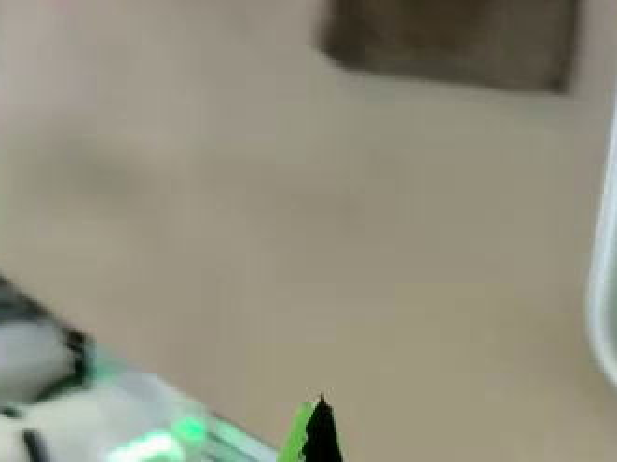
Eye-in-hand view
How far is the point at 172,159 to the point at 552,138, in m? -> Roughly 0.309 m.
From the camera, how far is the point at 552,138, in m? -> Roughly 0.327 m.
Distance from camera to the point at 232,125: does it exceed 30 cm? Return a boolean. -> True
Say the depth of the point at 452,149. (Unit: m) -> Roughly 0.367 m.
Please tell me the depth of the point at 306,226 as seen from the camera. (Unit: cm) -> Roughly 44.3 cm.
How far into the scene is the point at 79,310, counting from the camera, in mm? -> Roughly 657 mm.
